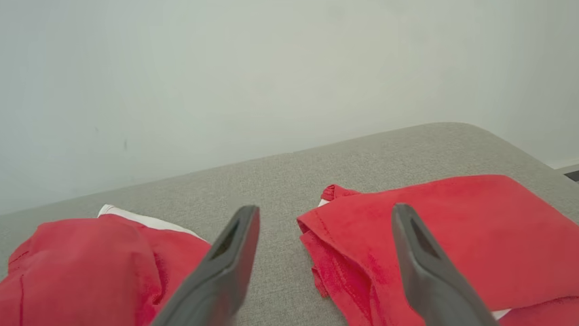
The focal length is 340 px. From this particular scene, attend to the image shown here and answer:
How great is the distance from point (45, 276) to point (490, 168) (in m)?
0.395

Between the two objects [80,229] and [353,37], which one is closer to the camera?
[80,229]

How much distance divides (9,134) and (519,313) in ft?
2.346

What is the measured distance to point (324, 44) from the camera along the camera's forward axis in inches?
22.08

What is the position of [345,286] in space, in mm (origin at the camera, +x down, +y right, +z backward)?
(81, 36, -213)

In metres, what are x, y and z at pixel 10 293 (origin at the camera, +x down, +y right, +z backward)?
(0.055, -0.118, -0.150)

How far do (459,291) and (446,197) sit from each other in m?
0.224

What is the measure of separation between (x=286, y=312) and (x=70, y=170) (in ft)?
1.765

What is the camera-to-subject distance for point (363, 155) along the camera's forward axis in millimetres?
421

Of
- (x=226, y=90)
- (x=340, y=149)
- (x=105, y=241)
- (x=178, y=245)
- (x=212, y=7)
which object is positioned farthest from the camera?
(x=226, y=90)

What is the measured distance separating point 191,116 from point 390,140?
337 mm

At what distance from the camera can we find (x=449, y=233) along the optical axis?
22.7 centimetres

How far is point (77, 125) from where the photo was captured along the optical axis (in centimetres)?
58.1

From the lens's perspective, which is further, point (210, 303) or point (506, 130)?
point (506, 130)

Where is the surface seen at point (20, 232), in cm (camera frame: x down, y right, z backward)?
(7.7, -29.5, -39.5)

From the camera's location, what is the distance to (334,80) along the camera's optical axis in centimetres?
58.9

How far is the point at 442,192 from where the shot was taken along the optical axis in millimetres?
277

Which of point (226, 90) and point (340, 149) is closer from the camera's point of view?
point (340, 149)

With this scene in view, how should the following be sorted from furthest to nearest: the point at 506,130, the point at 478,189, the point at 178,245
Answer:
1. the point at 506,130
2. the point at 478,189
3. the point at 178,245

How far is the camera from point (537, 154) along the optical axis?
723 mm

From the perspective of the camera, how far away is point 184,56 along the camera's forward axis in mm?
549

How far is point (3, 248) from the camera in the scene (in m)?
0.368

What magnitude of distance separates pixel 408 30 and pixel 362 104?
5.82 inches
